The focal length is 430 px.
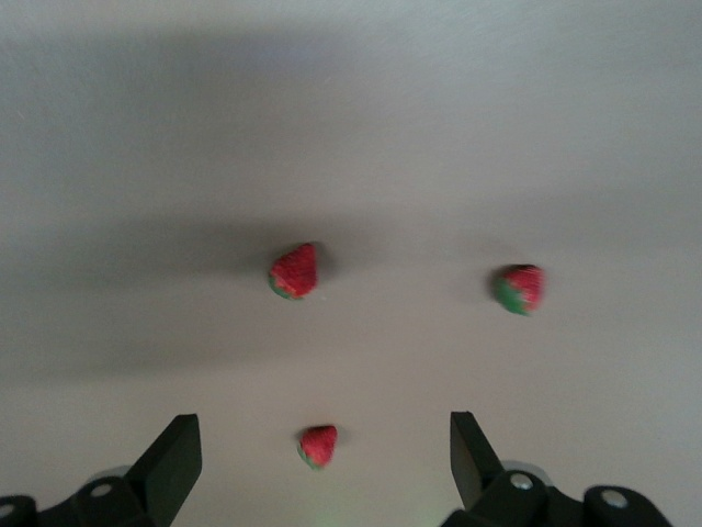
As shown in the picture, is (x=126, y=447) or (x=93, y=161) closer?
(x=93, y=161)

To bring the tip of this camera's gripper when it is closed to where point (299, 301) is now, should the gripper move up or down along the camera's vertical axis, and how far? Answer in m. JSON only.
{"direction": "up", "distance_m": 0.033}

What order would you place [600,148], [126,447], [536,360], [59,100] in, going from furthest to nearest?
1. [126,447]
2. [536,360]
3. [600,148]
4. [59,100]

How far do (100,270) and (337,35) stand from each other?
8.84 inches

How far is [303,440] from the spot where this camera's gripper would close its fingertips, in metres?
0.229

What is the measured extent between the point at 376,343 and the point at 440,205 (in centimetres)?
12.2

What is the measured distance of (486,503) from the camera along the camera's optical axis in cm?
9.6

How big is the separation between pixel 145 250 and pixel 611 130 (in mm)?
314

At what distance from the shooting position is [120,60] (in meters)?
0.234

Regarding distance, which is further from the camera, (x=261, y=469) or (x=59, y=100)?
(x=261, y=469)

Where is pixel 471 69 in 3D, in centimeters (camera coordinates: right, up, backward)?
(6.7, 11.2, -24.2)

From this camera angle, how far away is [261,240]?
0.956 feet

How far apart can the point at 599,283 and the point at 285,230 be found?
23.6cm

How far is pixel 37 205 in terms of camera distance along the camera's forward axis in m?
0.273

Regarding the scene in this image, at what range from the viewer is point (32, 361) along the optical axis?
13.28 inches

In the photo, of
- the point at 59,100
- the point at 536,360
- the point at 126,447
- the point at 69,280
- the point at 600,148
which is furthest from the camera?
the point at 126,447

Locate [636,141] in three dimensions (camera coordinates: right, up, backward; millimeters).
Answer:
(178, 78, -265)

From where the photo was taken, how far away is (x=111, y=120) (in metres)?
0.249

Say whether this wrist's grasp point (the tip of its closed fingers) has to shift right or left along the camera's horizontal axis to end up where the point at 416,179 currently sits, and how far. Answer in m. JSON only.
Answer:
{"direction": "right", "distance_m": 0.051}

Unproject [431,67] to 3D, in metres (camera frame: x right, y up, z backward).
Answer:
(0.044, 0.113, -0.241)

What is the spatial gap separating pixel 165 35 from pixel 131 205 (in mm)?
107

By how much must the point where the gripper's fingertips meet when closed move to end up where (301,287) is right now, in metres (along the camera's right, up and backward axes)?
(-0.024, 0.045, -0.117)

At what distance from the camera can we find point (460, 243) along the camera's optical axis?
296 millimetres

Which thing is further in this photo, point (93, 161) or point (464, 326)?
point (464, 326)

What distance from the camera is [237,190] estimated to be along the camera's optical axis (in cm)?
27.3

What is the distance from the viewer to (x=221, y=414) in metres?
0.372

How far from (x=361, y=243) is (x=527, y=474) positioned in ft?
0.670
